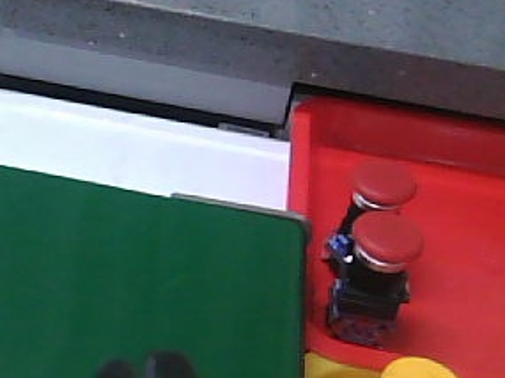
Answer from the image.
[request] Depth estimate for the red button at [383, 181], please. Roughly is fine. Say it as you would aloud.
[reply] twenty inches
